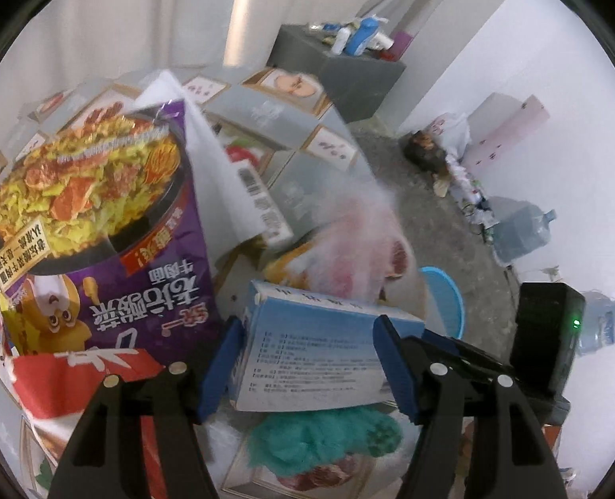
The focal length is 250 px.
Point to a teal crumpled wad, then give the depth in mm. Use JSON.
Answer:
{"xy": [325, 434], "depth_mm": 124}

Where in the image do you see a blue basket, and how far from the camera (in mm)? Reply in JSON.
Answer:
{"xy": [448, 303], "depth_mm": 658}

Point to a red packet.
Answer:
[66, 374]

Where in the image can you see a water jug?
(520, 227)

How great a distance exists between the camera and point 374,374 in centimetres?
14.7

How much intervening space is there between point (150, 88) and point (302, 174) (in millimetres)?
183

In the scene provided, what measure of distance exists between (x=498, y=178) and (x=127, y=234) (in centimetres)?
168.1

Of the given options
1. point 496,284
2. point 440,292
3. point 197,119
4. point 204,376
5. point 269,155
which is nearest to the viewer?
point 204,376

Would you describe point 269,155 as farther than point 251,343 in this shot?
Yes

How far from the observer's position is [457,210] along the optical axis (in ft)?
3.79

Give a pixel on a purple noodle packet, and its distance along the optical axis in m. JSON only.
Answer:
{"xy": [107, 232], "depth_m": 0.108}

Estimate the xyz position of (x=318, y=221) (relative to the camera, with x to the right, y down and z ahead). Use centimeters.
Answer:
(1.1, -2.8, 24.6)

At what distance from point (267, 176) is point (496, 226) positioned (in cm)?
146.3

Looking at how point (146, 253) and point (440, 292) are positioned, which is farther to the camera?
point (440, 292)

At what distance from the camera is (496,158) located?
1.05 m

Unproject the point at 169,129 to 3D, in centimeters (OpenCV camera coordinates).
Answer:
(-9.1, -8.2, 13.1)

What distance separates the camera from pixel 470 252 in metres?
1.06

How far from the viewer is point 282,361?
12.0 centimetres

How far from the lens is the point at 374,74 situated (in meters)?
0.82

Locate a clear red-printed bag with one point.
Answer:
(357, 239)

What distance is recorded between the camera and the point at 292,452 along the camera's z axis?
0.11 m

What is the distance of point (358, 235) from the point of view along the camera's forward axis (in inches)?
9.49

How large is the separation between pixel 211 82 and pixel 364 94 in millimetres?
898
